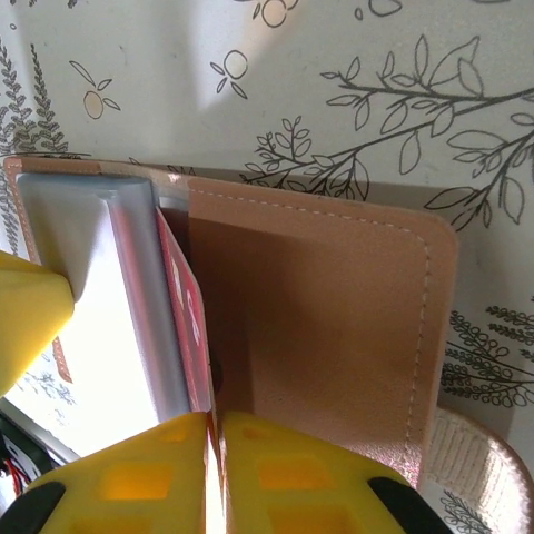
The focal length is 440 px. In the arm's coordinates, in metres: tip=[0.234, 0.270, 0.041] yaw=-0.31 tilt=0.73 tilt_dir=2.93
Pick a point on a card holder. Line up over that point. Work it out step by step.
Card holder: pixel (328, 292)
Spot straight below the gripper: (284, 366)
Offset right in the picture: about 0.009 m
Offset up in the picture: about 0.026 m
Picture right, in the arm's axes = (cos(yaw), sin(yaw)) = (cos(-0.31), sin(-0.31)) = (0.952, -0.305)
Picture up, in the arm's axes = (-sin(yaw), cos(yaw)) = (0.305, 0.952)
Move = offset right * picture right + offset up * picture up = 0.009 * (0.952, -0.305) + 0.026 * (0.305, 0.952) = (0.016, 0.022) m
Goal = tip + move = (0.234, 0.270) + (0.016, 0.022) = (0.250, 0.292) m
Distance to move = sqrt(0.016^2 + 0.022^2) = 0.027 m
Lined up already (within 0.02 m)? 0.027 >= 0.02, so no
